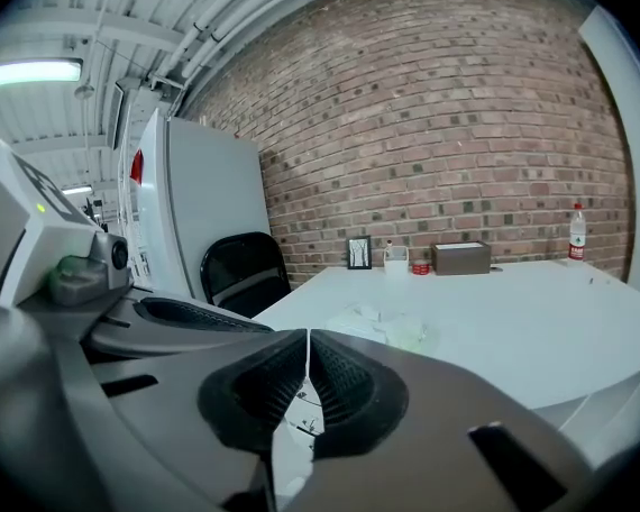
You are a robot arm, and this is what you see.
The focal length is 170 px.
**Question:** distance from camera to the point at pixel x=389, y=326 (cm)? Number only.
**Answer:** 25

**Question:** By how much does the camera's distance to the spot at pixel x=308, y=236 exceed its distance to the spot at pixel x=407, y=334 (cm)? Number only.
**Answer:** 64

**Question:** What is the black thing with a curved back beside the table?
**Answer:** It is a black chair.

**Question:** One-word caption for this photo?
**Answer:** Workspace

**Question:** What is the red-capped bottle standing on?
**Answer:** The white table

